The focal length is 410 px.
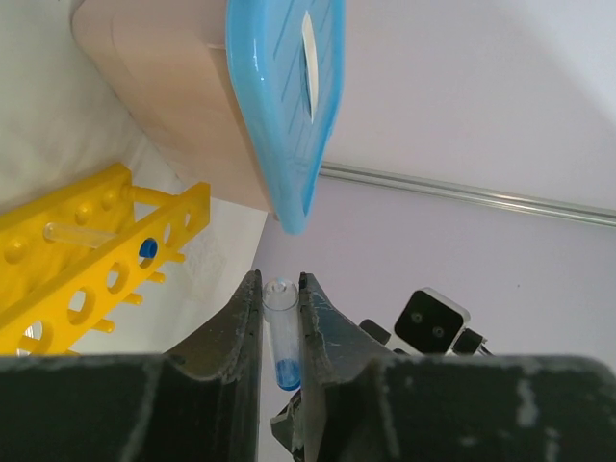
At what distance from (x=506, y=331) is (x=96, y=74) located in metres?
0.854

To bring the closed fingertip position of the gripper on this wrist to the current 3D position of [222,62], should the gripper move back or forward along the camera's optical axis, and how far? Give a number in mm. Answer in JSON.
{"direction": "forward", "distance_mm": 104}

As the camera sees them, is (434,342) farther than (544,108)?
No

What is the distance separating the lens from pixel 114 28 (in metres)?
0.268

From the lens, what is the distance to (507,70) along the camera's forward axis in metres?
0.637

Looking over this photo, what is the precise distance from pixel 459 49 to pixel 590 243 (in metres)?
0.568

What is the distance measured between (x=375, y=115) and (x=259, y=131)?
557 mm

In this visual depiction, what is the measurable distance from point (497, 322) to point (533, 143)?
1.184ft

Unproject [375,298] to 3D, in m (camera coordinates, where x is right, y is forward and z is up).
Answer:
(0.144, 0.896, -0.145)

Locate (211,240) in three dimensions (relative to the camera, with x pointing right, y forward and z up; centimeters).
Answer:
(-14.8, 62.5, -1.4)

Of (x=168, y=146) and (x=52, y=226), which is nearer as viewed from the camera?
(x=52, y=226)

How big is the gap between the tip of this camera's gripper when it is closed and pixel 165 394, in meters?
0.113

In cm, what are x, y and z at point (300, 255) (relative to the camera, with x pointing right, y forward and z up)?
(-1.8, 94.2, -5.6)

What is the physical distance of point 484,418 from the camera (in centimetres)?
3.1

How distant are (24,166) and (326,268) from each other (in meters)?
0.711

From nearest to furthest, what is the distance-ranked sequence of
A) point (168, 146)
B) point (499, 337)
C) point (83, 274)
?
1. point (83, 274)
2. point (168, 146)
3. point (499, 337)

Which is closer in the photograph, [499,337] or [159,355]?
[159,355]

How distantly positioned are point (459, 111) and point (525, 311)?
43.9 cm

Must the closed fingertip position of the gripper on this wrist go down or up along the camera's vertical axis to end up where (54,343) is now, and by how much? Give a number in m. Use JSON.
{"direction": "down", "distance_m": 0.039}

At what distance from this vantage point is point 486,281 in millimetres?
900

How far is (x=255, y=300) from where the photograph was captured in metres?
0.114

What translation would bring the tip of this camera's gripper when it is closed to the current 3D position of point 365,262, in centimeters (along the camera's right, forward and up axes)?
(13.5, 77.9, -5.1)

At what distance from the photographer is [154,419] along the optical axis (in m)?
0.034

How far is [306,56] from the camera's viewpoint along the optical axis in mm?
360

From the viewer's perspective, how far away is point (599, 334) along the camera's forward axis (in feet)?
2.784

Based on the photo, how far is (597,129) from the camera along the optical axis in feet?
2.327

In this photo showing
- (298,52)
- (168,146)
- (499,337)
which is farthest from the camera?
(499,337)
